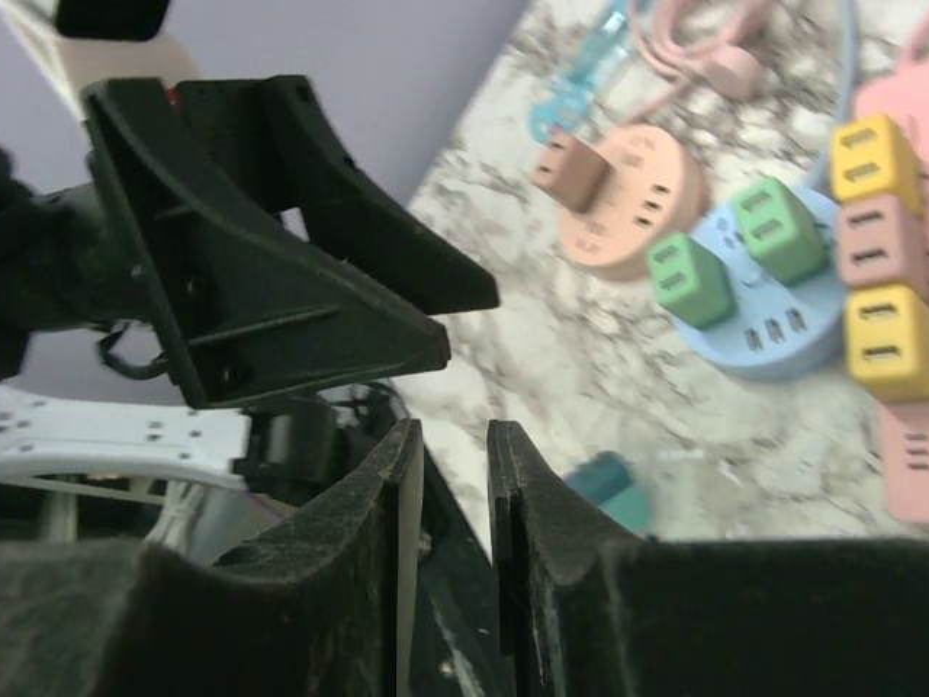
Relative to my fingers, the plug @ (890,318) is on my right.
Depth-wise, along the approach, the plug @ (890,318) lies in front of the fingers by 88mm.
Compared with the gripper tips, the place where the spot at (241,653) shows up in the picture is lower.
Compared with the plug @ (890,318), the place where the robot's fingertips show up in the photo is lower.
